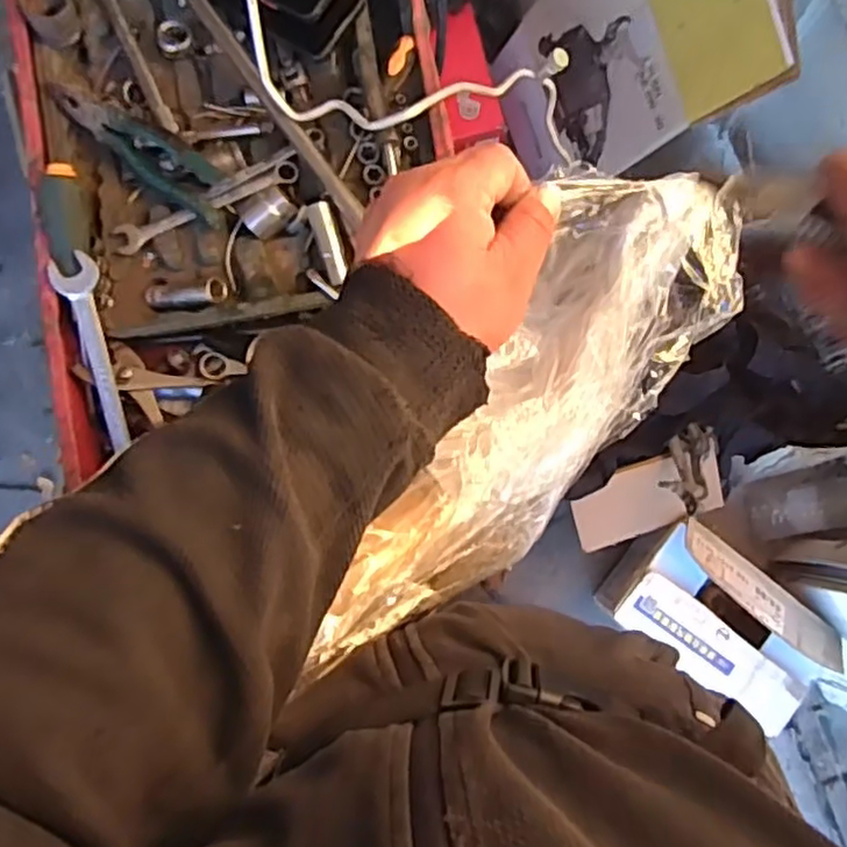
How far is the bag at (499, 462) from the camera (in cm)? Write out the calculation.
Opposite edges: (567, 178), (306, 684)
True size across the line of sight ≈ 36.7 cm
Apparent size = √((567 − 306)² + (684 − 178)²) = 569 px
Focal length ≈ 740 px
Depth = focal length × true size / apparent size = 740 × 36.7 / 569 = 47.7 cm
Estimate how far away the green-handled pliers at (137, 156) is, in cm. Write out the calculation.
Opposite edges: (54, 86), (215, 186)
True size across the line of sight ≈ 17.7 cm
Apparent size = √((215 − 54)² + (186 − 86)²) = 190 px
Depth = focal length × true size / apparent size = 740 × 17.7 / 190 = 68.9 cm
